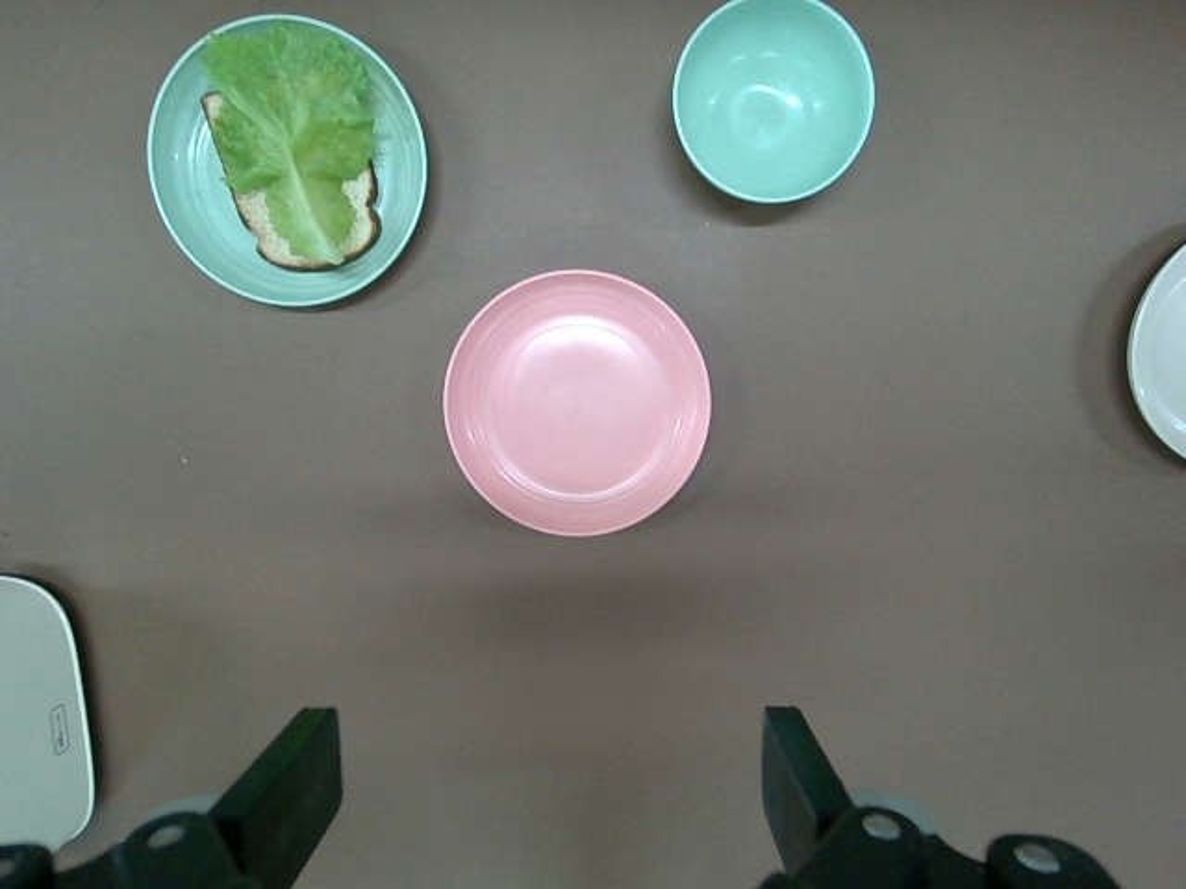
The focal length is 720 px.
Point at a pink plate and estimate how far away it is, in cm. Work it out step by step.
Position in the image: (577, 400)
Opposite edges: (443, 403), (710, 403)
Apparent span = 710 - 443 = 267 px
Real span ~ 19.9 cm
Distance = focal length * real span / apparent span = 720 * 19.9 / 267 = 53.7 cm
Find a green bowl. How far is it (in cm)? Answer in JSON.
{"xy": [771, 99], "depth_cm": 52.0}
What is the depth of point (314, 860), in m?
0.613
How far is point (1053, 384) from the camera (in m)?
0.553
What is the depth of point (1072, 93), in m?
0.524
